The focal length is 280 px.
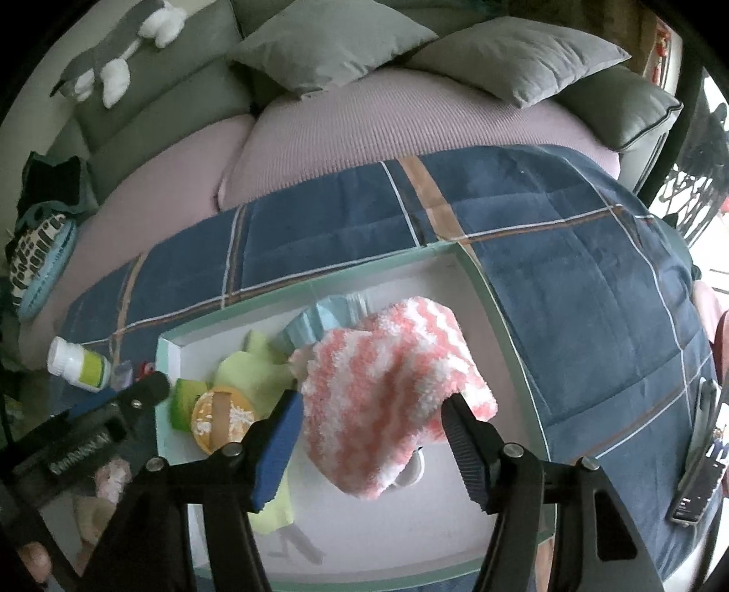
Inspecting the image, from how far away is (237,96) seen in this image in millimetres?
562

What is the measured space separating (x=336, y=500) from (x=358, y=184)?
30.8 centimetres

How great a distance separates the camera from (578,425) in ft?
0.495

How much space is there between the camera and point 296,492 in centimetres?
17.2

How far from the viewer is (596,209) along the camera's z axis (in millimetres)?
210

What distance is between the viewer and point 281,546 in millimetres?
155

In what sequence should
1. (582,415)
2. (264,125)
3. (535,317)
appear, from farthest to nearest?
(264,125) → (535,317) → (582,415)

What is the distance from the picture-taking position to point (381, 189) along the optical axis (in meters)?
0.282

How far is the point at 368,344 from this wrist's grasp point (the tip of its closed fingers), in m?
0.027

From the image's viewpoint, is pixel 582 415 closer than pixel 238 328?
Yes

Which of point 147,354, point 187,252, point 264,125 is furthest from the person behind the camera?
point 264,125

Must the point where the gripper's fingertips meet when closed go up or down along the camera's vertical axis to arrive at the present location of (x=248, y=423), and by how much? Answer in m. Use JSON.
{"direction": "down", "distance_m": 0.031}

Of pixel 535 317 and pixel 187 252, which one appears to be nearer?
pixel 535 317

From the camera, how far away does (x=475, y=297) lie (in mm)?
198

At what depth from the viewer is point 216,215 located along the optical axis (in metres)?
0.327

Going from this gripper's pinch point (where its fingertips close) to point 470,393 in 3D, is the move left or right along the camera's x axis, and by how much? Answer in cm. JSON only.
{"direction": "right", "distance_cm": 4.6}

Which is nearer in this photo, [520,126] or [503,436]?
[503,436]

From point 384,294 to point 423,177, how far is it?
16.1cm

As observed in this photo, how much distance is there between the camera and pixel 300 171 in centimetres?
34.6

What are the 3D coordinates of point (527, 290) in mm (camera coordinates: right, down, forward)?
(128, -25, 201)

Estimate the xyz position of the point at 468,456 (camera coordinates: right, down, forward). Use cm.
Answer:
(3.2, 4.4, 8.0)

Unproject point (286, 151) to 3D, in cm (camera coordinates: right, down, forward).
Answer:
(-13.1, -26.9, 37.1)

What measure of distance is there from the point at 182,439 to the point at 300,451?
0.125m

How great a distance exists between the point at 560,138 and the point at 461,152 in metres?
0.225

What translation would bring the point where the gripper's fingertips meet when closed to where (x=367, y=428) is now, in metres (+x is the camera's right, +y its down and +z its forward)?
(-0.002, 0.018, 0.005)

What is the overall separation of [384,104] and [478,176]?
0.852ft

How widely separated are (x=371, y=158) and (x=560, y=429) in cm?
36.7
